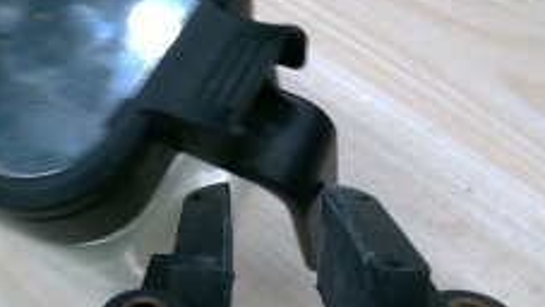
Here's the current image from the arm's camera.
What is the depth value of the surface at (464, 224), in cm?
16.8 cm
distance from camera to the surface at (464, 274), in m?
0.161 m
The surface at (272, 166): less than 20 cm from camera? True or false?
True
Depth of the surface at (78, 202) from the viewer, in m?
0.082 m
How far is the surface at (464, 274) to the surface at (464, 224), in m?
0.016 m
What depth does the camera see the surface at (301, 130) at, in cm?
10.7 cm
